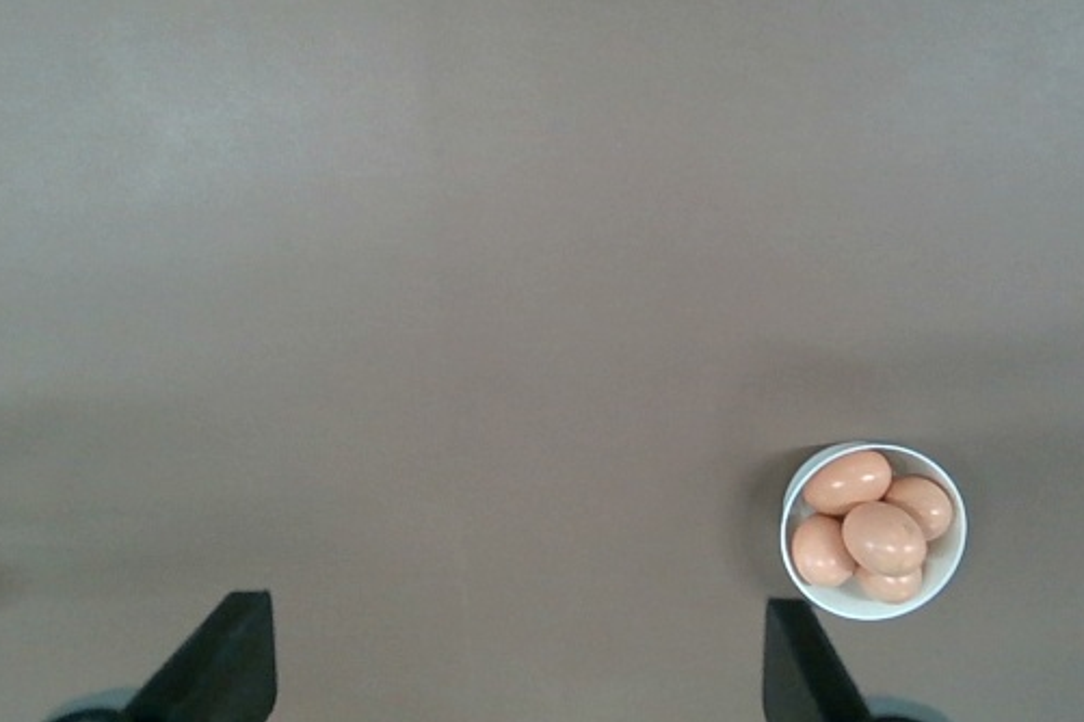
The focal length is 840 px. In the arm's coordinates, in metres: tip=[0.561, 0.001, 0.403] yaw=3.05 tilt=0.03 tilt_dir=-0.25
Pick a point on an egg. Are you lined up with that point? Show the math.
Egg: at (857, 478)
Where the gripper would land: (576, 332)
Gap right in the picture ≈ 0.179 m
Gap up in the picture ≈ -0.093 m
Picture right, in the arm's axes = (cos(yaw), sin(yaw)) = (cos(3.05), sin(3.05)) = (-0.996, 0.091)
Picture up, in the arm's axes = (-sin(yaw), cos(yaw)) = (-0.091, -0.996)
Move = gap right × picture right + gap up × picture up = 0.179 × (-0.996, 0.091) + (-0.093) × (-0.091, -0.996) = (-0.170, 0.109) m
Goal = tip + move = (0.561, 0.001) + (-0.170, 0.109) = (0.391, 0.110) m
Distance to move = √((-0.170)² + 0.109²) = 0.202 m
Lined up (within 0.02 m)? 0.202 ≥ 0.02, so no
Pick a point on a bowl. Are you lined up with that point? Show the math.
Bowl: at (847, 599)
Where the gripper would land: (576, 332)
Gap right in the picture ≈ 0.174 m
Gap up in the picture ≈ -0.173 m
Picture right, in the arm's axes = (cos(yaw), sin(yaw)) = (cos(3.05), sin(3.05)) = (-0.996, 0.091)
Picture up, in the arm's axes = (-sin(yaw), cos(yaw)) = (-0.091, -0.996)
Move = gap right × picture right + gap up × picture up = 0.174 × (-0.996, 0.091) + (-0.173) × (-0.091, -0.996) = (-0.158, 0.188) m
Goal = tip + move = (0.561, 0.001) + (-0.158, 0.188) = (0.403, 0.189) m
Distance to move = √((-0.158)² + 0.188²) = 0.246 m
Lined up (within 0.02 m)? 0.246 ≥ 0.02, so no
